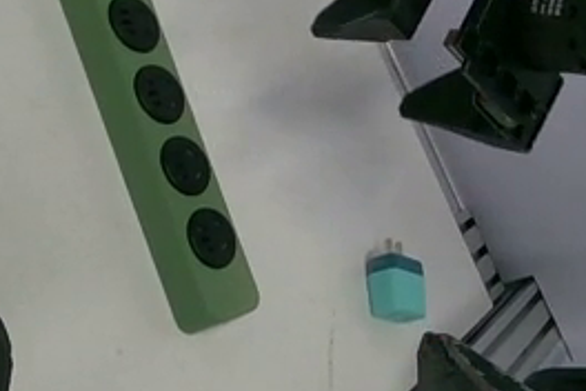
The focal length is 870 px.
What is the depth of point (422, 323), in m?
0.693
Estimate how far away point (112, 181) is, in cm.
50.6
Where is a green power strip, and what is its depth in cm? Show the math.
Pixel: (123, 47)
Edge pixels: (108, 137), (190, 108)
Size in pixels = √((190 - 108)² + (137 - 108)²) = 87 px
True size ≈ 5.2 cm
Distance = focal length · true size / size in pixels = 870 · 5.2 / 87 = 52.0 cm
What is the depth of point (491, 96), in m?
0.440
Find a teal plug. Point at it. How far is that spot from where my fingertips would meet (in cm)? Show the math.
Where the fingertips would meet: pixel (210, 346), depth ≈ 14.9 cm
Teal plug: pixel (393, 276), depth ≈ 64.1 cm
Ahead = object depth - fingertip depth = 64.1 - 14.9 = 49.2 cm
Right of the fingertips ≈ 11.5 cm
Down from the fingertips ≈ 0.7 cm
Total distance = √(ahead² + right² + down²) = √(49.2² + 11.5² + 0.7²) = 50.5 cm
